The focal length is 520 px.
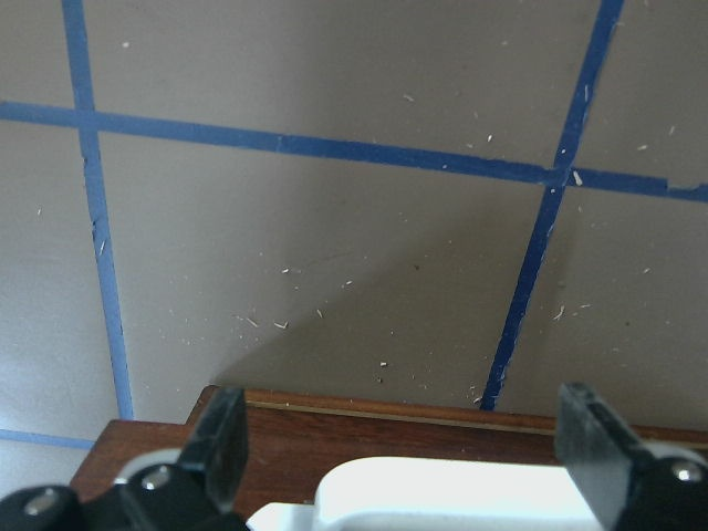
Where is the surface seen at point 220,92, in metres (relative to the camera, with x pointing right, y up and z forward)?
(-0.069, 0.084, 0.252)

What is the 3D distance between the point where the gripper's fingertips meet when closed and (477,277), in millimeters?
146

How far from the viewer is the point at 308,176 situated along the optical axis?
0.885 feet

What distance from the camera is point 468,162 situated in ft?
0.858

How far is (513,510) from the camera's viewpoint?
0.196 metres

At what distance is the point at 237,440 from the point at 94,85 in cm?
20.6

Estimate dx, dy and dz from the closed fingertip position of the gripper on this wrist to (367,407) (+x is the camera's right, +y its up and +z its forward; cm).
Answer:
(-0.8, -5.3, 17.0)

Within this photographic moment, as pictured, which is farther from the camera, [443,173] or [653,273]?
[653,273]

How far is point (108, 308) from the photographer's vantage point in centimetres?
31.5

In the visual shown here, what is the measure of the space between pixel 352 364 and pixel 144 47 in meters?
0.209

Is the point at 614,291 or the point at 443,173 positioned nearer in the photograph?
the point at 443,173

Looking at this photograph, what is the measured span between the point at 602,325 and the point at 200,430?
0.255 m

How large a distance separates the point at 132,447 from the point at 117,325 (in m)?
0.075

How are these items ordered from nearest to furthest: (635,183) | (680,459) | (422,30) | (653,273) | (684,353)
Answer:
(680,459) → (422,30) → (635,183) → (653,273) → (684,353)

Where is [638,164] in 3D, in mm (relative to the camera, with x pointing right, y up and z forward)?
(138, 50, 257)

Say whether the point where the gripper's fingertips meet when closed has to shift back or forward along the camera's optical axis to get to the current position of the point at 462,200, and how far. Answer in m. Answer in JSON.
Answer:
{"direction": "forward", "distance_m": 0.112}

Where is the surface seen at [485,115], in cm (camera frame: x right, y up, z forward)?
(5.9, 7.2, 25.0)

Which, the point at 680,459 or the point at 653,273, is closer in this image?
the point at 680,459

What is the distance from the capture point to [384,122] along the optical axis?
0.255 m

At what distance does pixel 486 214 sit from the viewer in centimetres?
27.4

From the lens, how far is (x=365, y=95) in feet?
0.818

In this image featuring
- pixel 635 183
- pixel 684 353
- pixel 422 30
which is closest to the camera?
pixel 422 30

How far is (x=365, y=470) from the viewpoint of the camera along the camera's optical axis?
0.692 feet

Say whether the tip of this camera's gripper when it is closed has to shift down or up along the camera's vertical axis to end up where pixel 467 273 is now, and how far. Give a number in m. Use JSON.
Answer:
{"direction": "up", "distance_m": 0.033}

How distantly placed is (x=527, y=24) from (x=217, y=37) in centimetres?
14.2

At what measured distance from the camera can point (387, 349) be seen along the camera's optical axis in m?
0.319

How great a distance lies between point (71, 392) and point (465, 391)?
0.263 m
